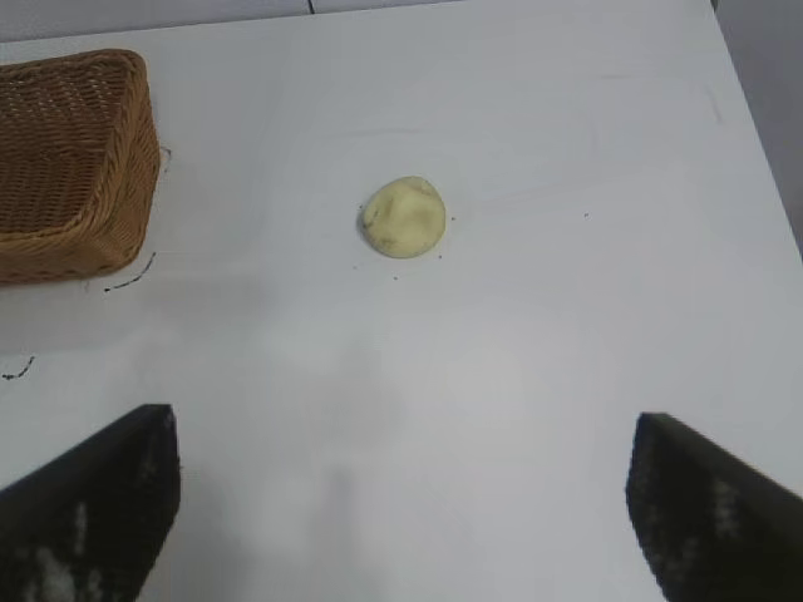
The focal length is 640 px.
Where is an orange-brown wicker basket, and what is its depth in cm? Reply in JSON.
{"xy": [79, 144], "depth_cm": 56.5}
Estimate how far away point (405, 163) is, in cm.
54.2
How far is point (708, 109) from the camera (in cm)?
54.0
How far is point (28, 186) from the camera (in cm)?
55.6
